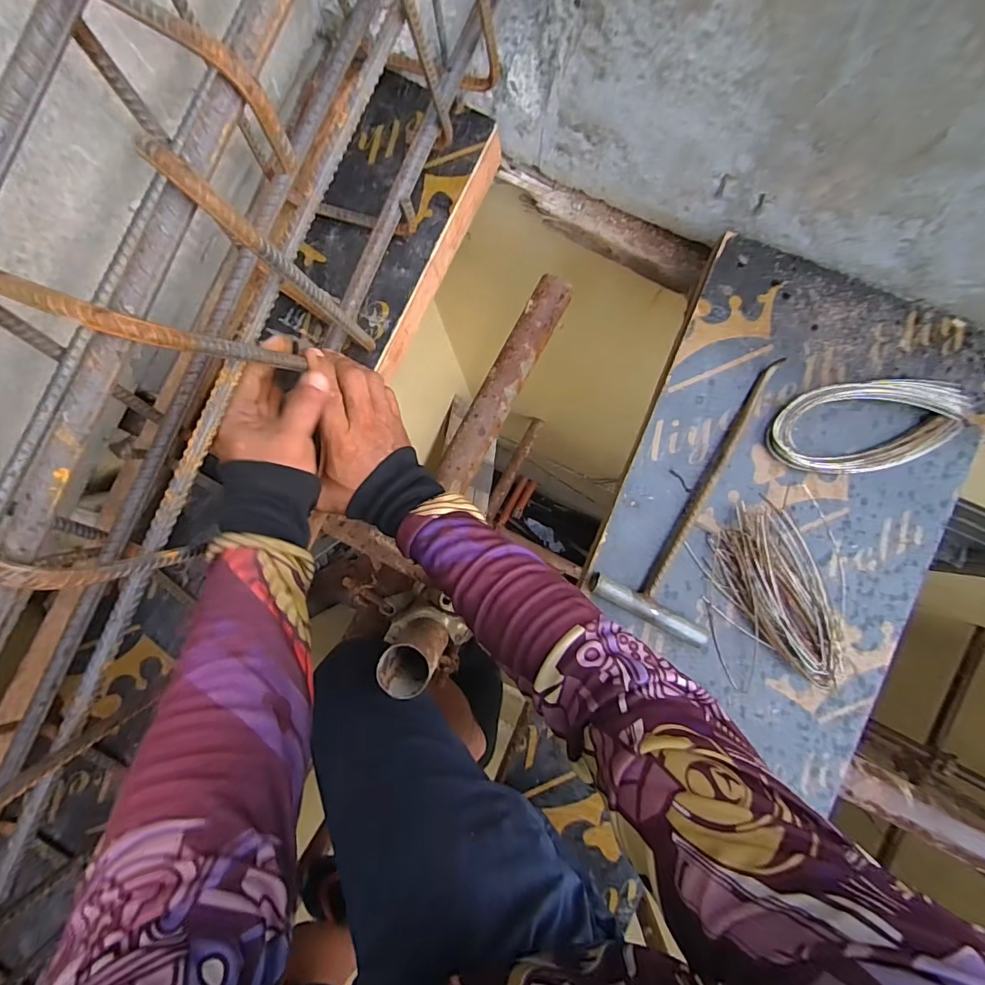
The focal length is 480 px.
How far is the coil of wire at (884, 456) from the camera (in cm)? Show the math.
Opposite edges: (766, 435), (973, 415)
Actual span across the view: about 19.9 cm
Span in pixels = sqrt((973 - 766)^2 + (435 - 415)^2) = 208 px
Distance = focal length * actual span / span in pixels = 480 * 19.9 / 208 = 45.9 cm
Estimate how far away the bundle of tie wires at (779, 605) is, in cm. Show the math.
Opposite edges: (724, 524), (837, 684)
Actual span across the view: about 18.5 cm
Span in pixels = sqrt((837 - 724)^2 + (684 - 524)^2) = 196 px
Distance = focal length * actual span / span in pixels = 480 * 18.5 / 196 = 45.3 cm
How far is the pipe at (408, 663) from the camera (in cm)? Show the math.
Opposite edges: (433, 619), (390, 696)
Actual span across the view: about 8.7 cm
Span in pixels = sqrt((433 - 390)^2 + (696 - 619)^2) = 88 px
Distance = focal length * actual span / span in pixels = 480 * 8.7 / 88 = 47.5 cm
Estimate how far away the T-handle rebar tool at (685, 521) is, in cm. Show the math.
Opposite edges: (779, 358), (701, 647)
Actual span across the view: about 28.9 cm
Span in pixels = sqrt((779 - 701)^2 + (647 - 358)^2) = 299 px
Distance = focal length * actual span / span in pixels = 480 * 28.9 / 299 = 46.4 cm
